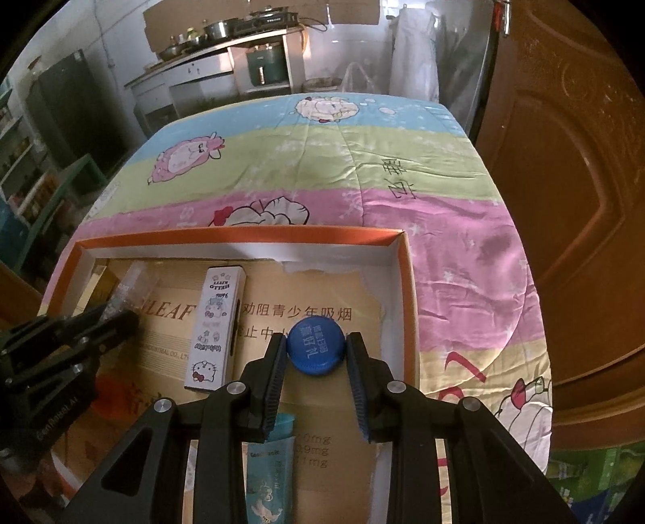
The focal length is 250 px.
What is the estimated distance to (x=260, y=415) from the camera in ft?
0.23

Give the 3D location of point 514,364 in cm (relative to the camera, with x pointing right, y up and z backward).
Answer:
(12.2, -5.5, -11.1)

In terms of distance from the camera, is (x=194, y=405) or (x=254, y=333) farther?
(x=254, y=333)

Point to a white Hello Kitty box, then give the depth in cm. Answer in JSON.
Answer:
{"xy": [213, 327], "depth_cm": 12.5}

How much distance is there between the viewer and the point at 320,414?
0.11m

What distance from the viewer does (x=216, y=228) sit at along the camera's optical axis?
0.14 m

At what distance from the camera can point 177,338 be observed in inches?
5.36

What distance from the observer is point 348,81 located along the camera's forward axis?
32.19 inches

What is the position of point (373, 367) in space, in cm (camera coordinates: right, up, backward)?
(2.2, -3.7, -9.4)

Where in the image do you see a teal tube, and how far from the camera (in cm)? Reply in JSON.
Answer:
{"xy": [267, 479], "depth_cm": 8.5}

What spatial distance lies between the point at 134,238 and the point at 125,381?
0.11 m

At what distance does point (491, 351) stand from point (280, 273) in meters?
0.14

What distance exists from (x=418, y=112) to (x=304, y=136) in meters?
0.18

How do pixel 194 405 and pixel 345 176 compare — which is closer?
pixel 194 405

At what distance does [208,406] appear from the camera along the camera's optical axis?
67mm

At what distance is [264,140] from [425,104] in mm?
262

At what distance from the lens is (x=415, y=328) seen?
0.10m

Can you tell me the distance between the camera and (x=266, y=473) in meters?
0.09

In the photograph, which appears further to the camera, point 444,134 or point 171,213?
point 444,134

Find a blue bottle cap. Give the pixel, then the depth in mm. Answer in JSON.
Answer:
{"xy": [315, 346], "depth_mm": 115}
